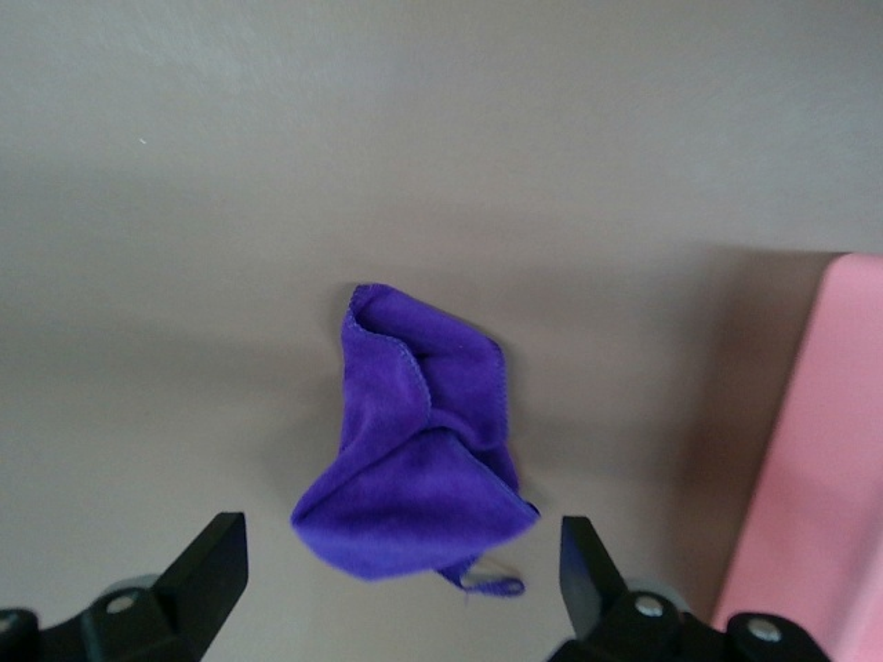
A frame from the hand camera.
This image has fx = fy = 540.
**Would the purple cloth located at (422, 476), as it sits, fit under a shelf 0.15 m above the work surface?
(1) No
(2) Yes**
(2) Yes

